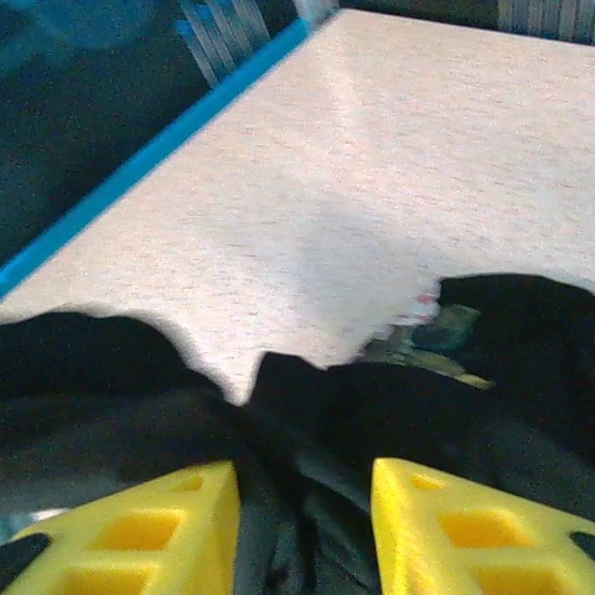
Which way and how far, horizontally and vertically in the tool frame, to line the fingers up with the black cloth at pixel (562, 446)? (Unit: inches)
right by 5.2 in, down by 4.0 in

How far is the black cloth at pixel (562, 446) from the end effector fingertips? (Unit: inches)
8.1 in

